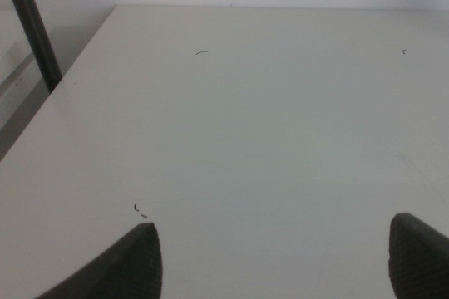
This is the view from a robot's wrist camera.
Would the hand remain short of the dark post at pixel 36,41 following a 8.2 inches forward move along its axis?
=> Yes.
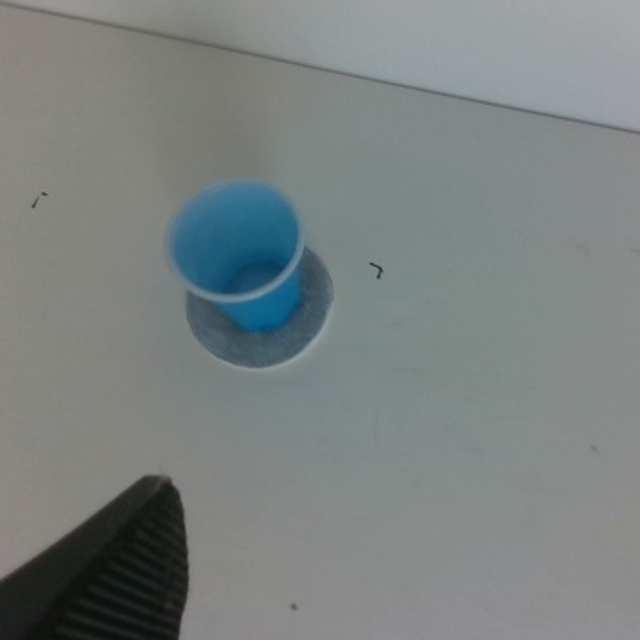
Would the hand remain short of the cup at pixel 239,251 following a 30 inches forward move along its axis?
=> No.
